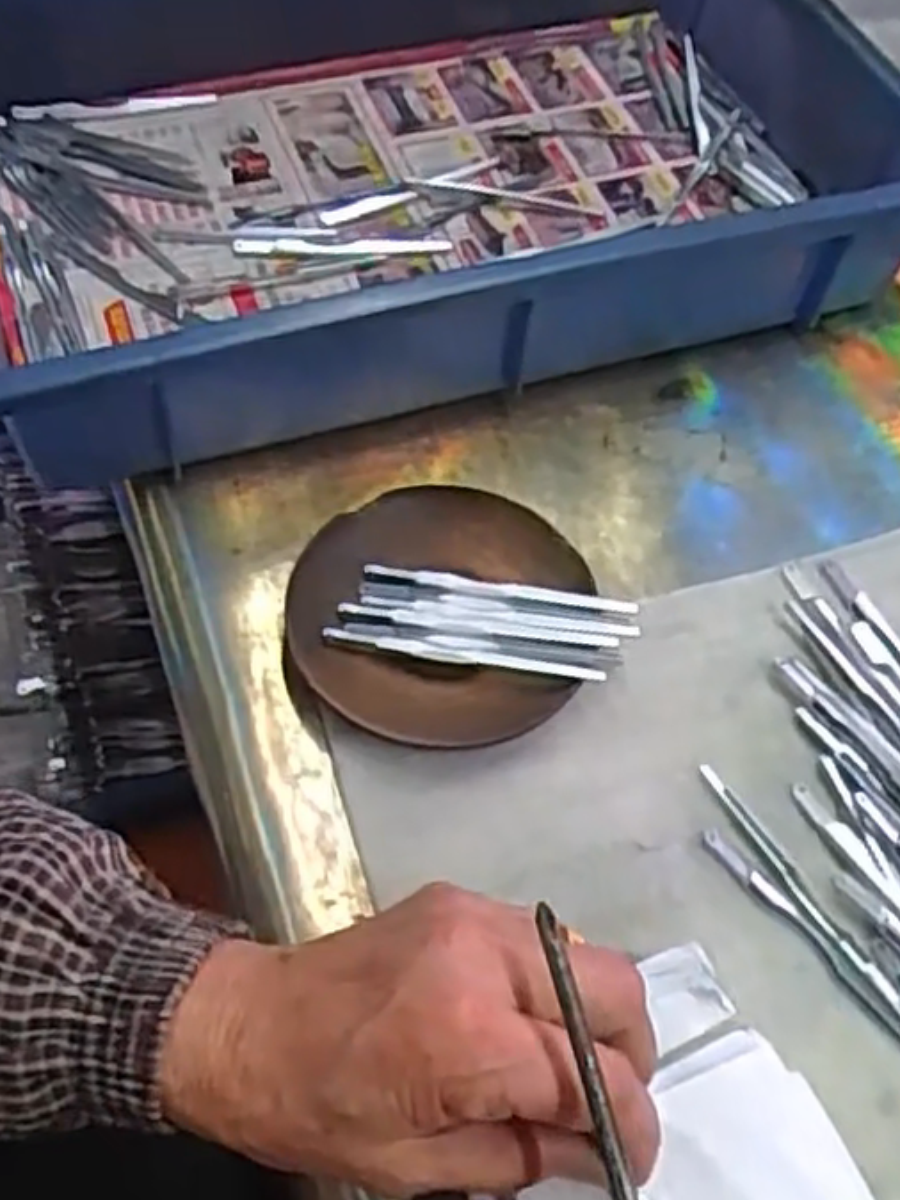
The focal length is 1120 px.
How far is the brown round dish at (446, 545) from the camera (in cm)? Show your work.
Endpoints: (286, 592), (597, 592)
Real size: about 11.8 cm
Size in the image = 597 - 286 = 311 px
Depth = focal length * real size / size in the image = 1120 * 11.8 / 311 = 42.5 cm
